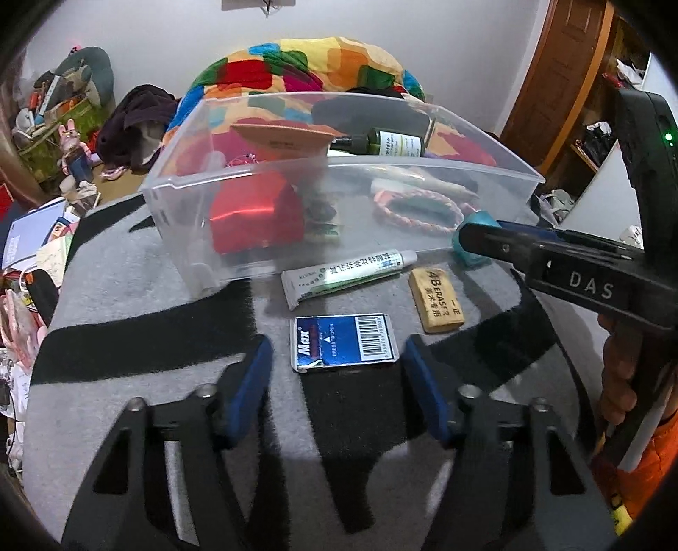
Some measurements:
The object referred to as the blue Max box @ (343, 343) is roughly 0.051 meters long.
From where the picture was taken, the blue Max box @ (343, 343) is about 0.122 meters away.
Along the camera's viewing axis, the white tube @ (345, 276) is 0.145 meters out.
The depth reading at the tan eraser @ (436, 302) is 0.139 meters.
